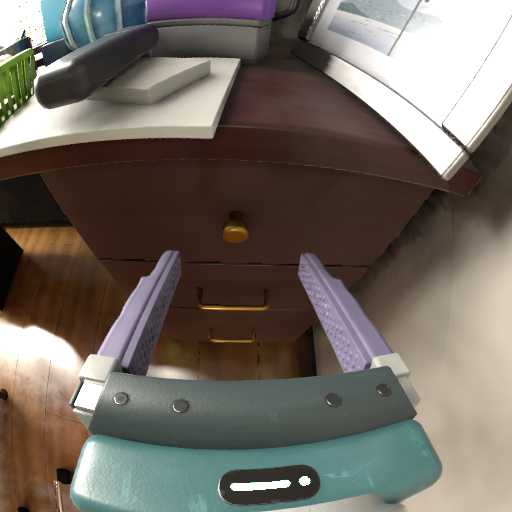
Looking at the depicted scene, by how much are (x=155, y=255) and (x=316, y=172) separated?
0.684 ft

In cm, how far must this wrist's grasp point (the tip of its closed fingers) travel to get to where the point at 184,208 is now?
9.1

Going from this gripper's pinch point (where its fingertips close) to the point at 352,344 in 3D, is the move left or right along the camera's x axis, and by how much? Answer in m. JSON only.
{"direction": "right", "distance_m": 0.048}

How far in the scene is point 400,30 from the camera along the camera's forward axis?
115 mm

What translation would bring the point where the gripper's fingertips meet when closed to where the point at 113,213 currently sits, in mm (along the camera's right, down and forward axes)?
(-132, -47, 52)

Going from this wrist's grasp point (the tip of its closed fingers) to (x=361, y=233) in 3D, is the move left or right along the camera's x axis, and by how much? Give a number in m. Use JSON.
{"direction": "right", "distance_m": 0.127}

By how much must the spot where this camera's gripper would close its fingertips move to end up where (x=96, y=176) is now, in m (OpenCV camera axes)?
(-0.127, -0.073, 0.010)

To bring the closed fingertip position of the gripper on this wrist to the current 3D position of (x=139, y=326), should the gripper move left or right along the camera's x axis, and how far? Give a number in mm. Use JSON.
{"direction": "left", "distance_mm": 36}

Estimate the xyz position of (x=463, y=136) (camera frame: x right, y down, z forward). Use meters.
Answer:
(0.122, -0.070, 0.100)

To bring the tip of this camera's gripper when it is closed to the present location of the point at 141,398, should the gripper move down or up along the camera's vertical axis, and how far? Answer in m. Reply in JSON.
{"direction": "down", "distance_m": 0.029}

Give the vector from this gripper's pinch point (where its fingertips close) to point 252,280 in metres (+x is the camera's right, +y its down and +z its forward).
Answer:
(0.005, 0.029, 0.184)

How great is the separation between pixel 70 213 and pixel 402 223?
1.183ft

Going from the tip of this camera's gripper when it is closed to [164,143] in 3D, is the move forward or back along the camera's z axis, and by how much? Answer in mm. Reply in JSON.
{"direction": "back", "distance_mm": 30}

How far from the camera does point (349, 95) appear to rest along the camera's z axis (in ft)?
0.591

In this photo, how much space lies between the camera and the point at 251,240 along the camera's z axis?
26.8 cm

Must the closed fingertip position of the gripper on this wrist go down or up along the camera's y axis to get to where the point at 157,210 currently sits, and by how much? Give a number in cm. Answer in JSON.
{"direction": "up", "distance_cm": 4.8}

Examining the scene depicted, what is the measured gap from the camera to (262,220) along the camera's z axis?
0.788 ft

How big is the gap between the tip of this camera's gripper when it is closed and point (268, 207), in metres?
0.078

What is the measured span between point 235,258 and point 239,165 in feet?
0.452

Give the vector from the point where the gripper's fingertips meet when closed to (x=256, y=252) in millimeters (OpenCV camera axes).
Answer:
(11, -9, 121)
